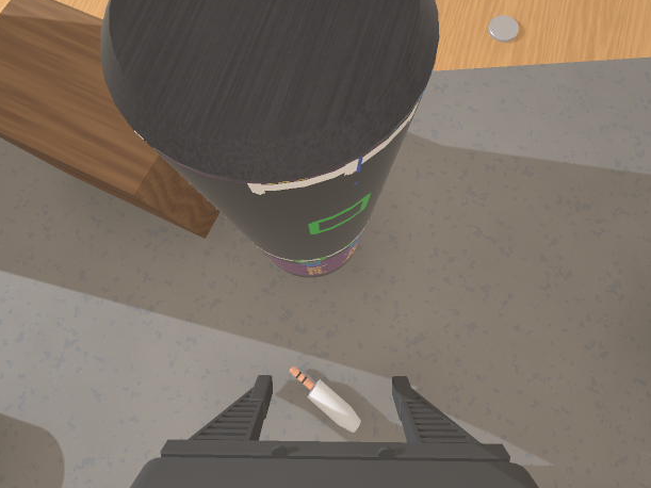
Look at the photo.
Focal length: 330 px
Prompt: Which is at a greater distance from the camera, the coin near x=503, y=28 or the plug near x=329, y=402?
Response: The coin

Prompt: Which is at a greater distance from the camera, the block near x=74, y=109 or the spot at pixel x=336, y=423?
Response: The spot at pixel x=336, y=423

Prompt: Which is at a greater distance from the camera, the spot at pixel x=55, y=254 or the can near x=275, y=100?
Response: The spot at pixel x=55, y=254

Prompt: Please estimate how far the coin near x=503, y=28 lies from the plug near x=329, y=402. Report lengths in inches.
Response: 9.3 inches

